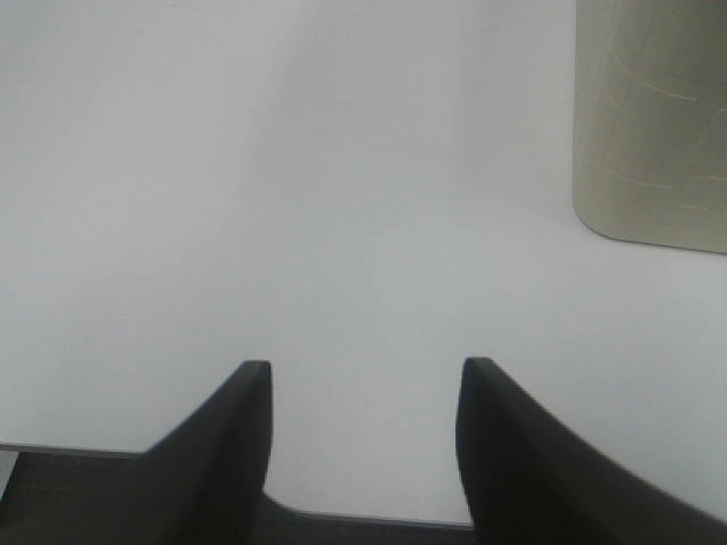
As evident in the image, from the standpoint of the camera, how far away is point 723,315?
0.345 m

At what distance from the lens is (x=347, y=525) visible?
297mm

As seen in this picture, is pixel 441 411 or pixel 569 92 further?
pixel 569 92

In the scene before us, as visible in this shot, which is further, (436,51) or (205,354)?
(436,51)

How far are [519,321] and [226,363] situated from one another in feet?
0.594

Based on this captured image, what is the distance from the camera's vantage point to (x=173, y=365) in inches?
13.68

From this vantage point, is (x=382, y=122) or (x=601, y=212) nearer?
(x=601, y=212)

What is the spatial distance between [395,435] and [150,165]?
0.891 ft

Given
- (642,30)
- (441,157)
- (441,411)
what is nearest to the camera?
(642,30)

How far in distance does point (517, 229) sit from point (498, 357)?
93 millimetres

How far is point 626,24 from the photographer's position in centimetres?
26.2

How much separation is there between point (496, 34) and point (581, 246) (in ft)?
0.716

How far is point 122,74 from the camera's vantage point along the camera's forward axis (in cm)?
49.0

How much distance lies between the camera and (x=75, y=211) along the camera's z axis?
1.354ft

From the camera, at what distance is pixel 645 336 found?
0.341 meters

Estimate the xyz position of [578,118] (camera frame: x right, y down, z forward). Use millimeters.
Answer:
(152, -95, 403)

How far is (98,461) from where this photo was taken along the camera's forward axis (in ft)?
1.053

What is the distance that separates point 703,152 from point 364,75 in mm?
268

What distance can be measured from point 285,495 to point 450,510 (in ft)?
0.287

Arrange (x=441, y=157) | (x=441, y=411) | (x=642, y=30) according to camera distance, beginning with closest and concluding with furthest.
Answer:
(x=642, y=30) → (x=441, y=411) → (x=441, y=157)

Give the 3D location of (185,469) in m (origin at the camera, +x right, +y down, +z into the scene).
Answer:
(-0.025, 0.030, 0.079)

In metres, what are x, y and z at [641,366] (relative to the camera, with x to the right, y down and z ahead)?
(0.161, 0.066, 0.332)

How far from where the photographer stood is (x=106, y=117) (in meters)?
0.462
